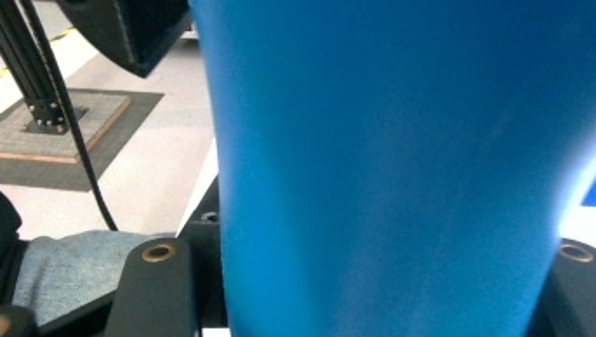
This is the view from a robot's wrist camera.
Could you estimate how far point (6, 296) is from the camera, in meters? approximately 0.274 m
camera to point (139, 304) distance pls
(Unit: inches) approximately 2.5 in
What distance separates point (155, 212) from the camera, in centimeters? approximately 114.4 cm
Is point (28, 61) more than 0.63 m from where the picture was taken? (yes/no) yes
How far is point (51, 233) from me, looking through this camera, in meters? approximately 1.054 m
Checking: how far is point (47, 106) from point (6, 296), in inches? approximately 56.7 in
